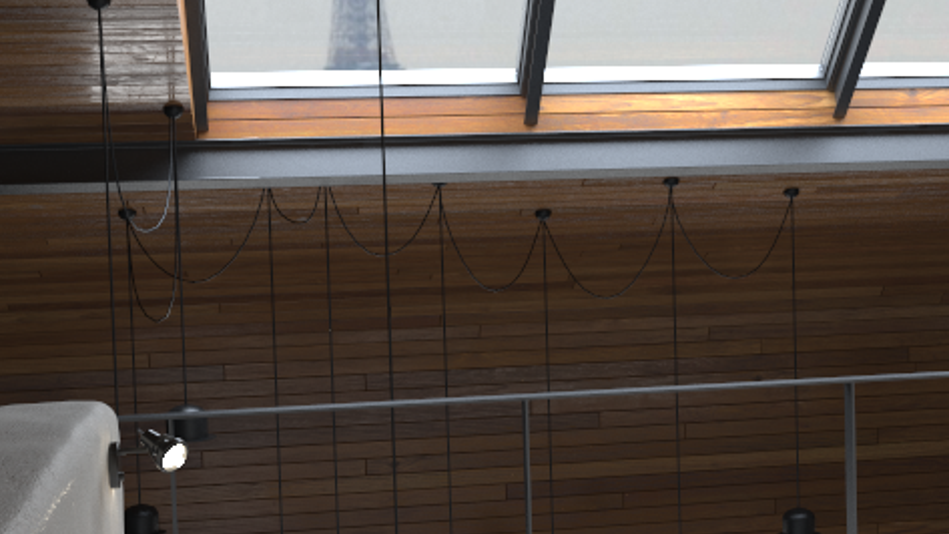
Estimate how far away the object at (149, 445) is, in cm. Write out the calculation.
Edges: (112, 460), (187, 447)
True span ≈ 13.8 cm
Span in the image = √((187 - 112)² + (460 - 447)²) = 76 px
Focal length ≈ 1780 px
Depth = focal length × true span / span in the image = 1780 × 13.8 / 76 = 323.2 cm
